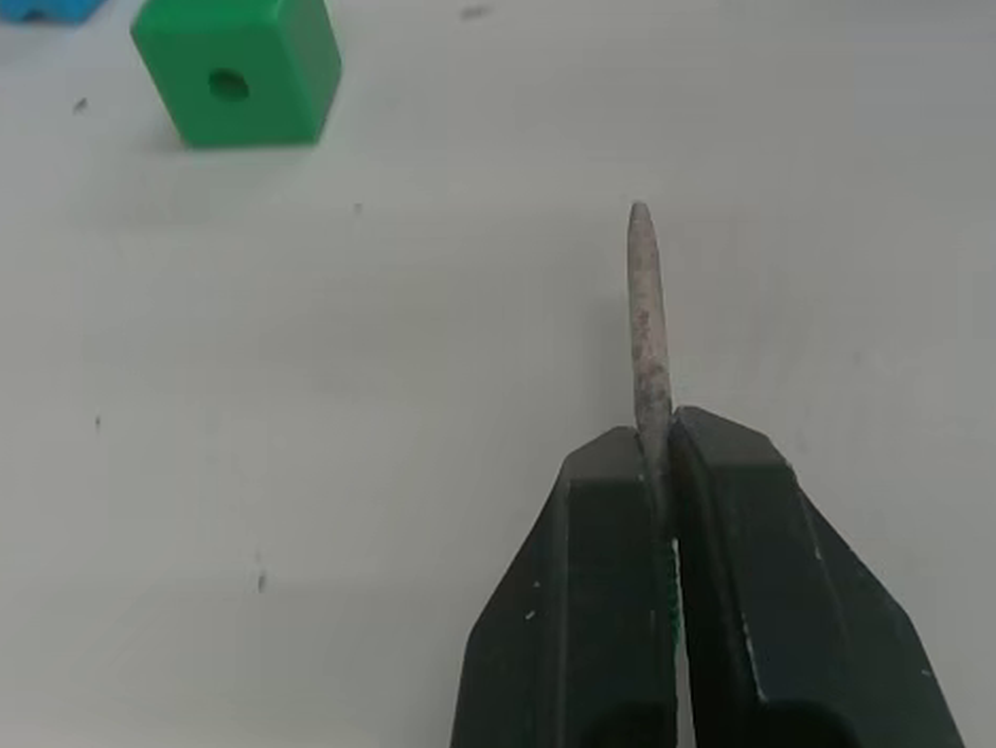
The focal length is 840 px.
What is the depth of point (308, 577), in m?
0.114
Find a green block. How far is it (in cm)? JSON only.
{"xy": [232, 32], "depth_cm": 15.6}
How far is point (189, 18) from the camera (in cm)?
15.6
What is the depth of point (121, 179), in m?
0.174
